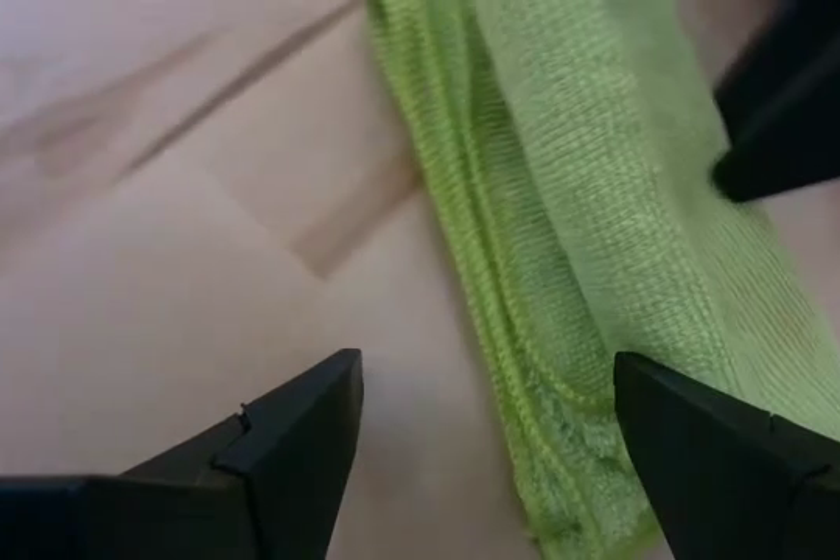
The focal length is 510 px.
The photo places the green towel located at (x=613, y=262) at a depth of 10.0 cm.
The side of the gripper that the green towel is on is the right.
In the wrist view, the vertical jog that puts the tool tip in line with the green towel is 2.6 cm up.
